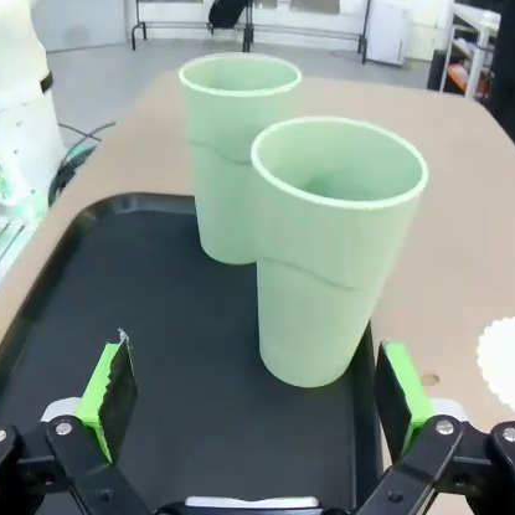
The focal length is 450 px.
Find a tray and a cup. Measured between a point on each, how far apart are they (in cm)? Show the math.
Tray: at (217, 428), depth ≈ 26.2 cm
Cup: at (339, 186), depth ≈ 26.1 cm
Difference in the image plane ≈ 16.6 cm
Depth difference = 26.2 − 26.1 = 0.1 cm
Total distance = √(difference in the image plane² + depth difference²) = √(16.6² + 0.1²) = 16.6 cm
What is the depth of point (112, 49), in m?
3.669
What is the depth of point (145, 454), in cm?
24.6
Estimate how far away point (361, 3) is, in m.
3.421
